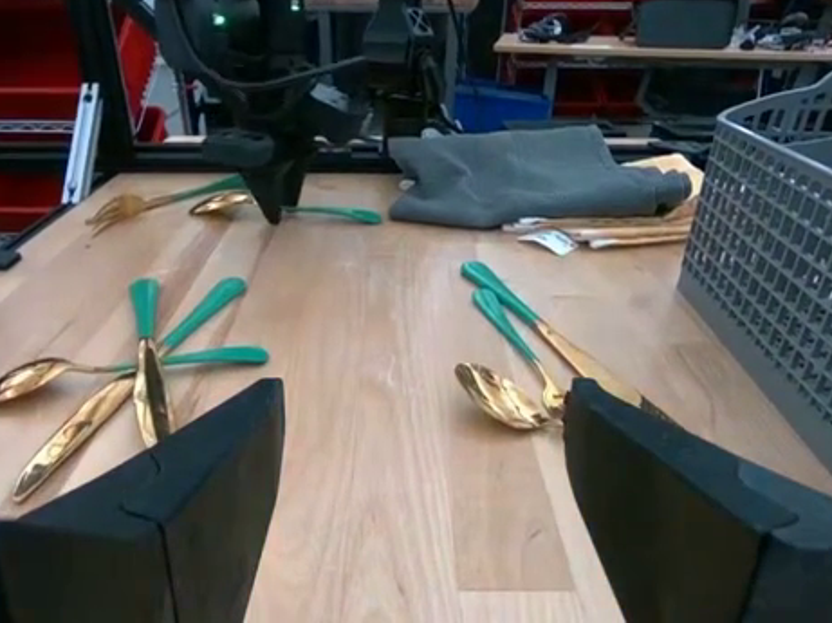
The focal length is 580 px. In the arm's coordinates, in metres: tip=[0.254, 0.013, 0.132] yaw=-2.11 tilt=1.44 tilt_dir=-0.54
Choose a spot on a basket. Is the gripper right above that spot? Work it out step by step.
Basket: pixel (813, 259)
Going straight down, the gripper lands: below the picture
Gap right in the picture ≈ 0.219 m
Gap up in the picture ≈ 0.187 m
Picture right, in the arm's axes = (cos(yaw), sin(yaw)) = (cos(-2.11), sin(-2.11)) = (-0.513, -0.858)
Picture up, in the arm's axes = (-sin(yaw), cos(yaw)) = (0.858, -0.513)
Move = gap right × picture right + gap up × picture up = 0.219 × (-0.513, -0.858) + 0.187 × (0.858, -0.513) = (0.048, -0.284) m
Goal = tip + move = (0.254, 0.013) + (0.048, -0.284) = (0.302, -0.271) m
Distance to move = √(0.048² + (-0.284)²) = 0.288 m
Lined up (within 0.02 m)? 0.288 ≥ 0.02, so no
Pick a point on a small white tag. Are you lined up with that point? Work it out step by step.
Small white tag: pixel (553, 241)
Going straight down, the gripper lands: below the picture
Gap right in the picture ≈ 0.150 m
Gap up in the picture ≈ 0.400 m
Picture right, in the arm's axes = (cos(yaw), sin(yaw)) = (cos(-2.11), sin(-2.11)) = (-0.513, -0.858)
Picture up, in the arm's axes = (-sin(yaw), cos(yaw)) = (0.858, -0.513)
Move = gap right × picture right + gap up × picture up = 0.150 × (-0.513, -0.858) + 0.400 × (0.858, -0.513) = (0.266, -0.334) m
Goal = tip + move = (0.254, 0.013) + (0.266, -0.334) = (0.520, -0.321) m
Distance to move = √(0.266² + (-0.334)²) = 0.427 m
Lined up (within 0.02 m)? 0.427 ≥ 0.02, so no
